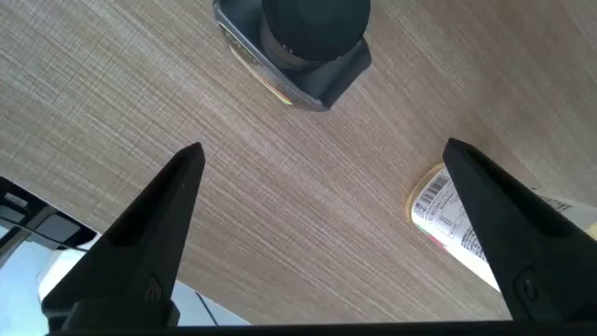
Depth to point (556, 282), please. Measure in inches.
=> 2.7
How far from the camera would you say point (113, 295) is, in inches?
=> 2.5
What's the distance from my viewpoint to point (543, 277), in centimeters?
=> 7.3
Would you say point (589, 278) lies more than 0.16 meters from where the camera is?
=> no
